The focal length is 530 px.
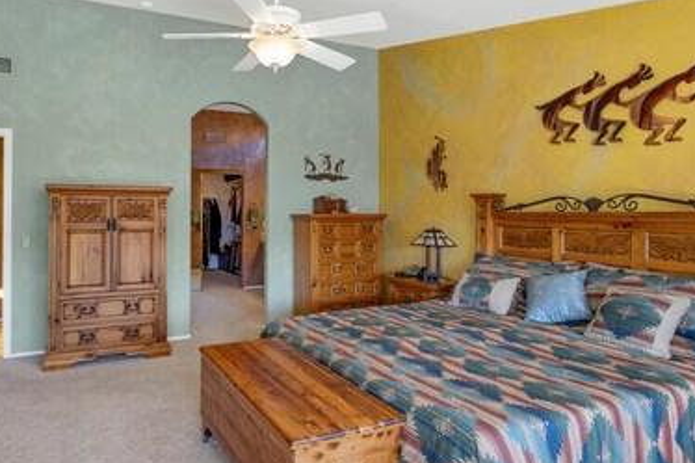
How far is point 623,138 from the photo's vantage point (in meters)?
4.29

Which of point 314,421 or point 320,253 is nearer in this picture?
point 314,421

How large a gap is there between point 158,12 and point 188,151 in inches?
55.4

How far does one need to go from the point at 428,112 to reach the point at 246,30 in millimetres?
2121

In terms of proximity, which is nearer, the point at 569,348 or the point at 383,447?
the point at 383,447

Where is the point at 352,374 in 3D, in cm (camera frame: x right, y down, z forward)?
(1, 73, 277)

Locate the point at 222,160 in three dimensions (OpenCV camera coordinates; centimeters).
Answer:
(-233, -129, 938)

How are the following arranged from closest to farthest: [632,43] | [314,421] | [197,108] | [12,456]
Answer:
[314,421]
[12,456]
[632,43]
[197,108]

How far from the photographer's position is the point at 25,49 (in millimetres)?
4498

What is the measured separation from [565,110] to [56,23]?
182 inches

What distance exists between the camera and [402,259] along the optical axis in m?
6.18

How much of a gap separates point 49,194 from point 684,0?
16.8 feet

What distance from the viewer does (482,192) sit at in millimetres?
5254

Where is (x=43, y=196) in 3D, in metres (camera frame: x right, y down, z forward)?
(-2.88, -0.33, 4.68)

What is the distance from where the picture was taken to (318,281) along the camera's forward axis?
5724mm

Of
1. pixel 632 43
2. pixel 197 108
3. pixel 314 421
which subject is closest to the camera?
pixel 314 421

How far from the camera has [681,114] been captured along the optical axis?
400 cm

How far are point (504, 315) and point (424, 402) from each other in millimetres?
1891

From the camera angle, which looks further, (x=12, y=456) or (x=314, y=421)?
(x=12, y=456)

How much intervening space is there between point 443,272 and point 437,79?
6.67ft

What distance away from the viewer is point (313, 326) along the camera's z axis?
3532mm

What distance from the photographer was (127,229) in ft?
15.1

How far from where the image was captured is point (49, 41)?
4.59 meters
